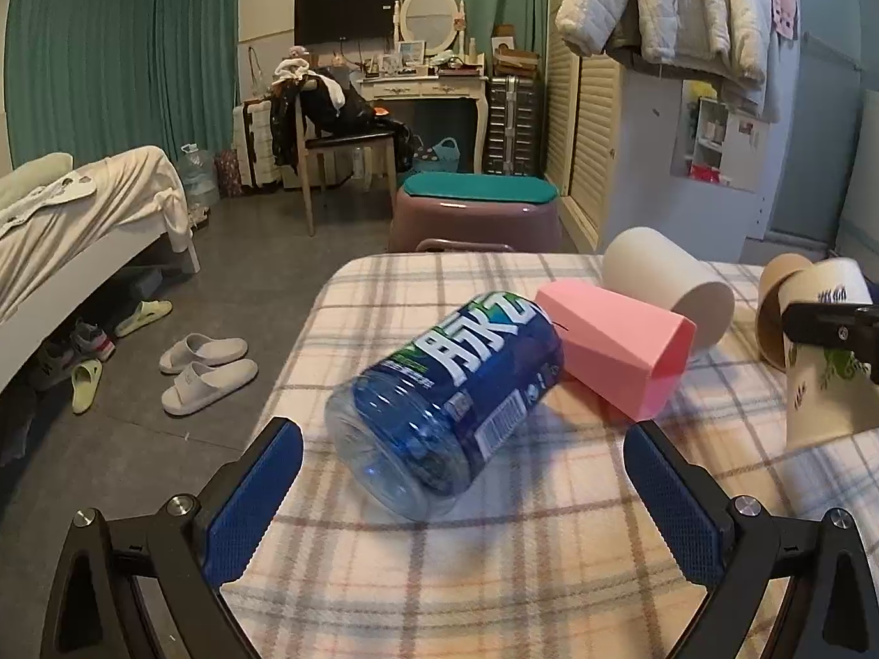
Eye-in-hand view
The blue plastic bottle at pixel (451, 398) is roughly 6.1 cm across.
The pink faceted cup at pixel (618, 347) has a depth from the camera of 19.4 cm.
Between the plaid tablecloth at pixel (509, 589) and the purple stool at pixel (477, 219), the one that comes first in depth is the plaid tablecloth.
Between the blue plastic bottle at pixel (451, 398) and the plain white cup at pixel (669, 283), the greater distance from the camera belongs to the plain white cup.
